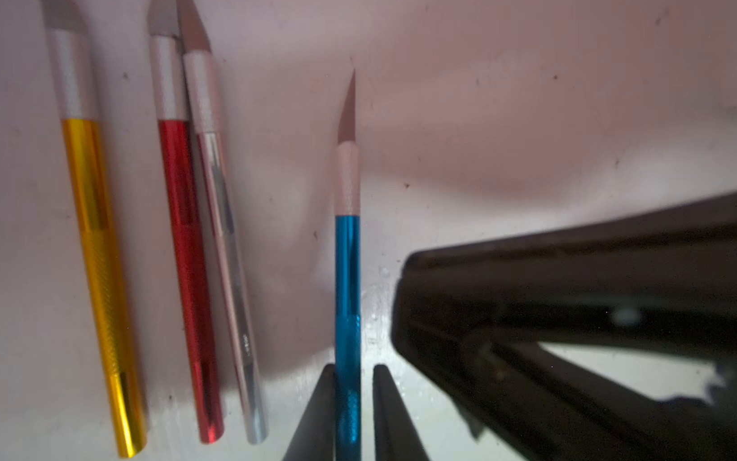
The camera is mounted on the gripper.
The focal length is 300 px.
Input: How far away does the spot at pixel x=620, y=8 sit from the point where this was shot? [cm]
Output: 11.7
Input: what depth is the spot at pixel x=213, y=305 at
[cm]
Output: 9.4
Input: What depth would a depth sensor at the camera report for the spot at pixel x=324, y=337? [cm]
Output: 10.8
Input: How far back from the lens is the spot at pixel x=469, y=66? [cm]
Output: 10.4
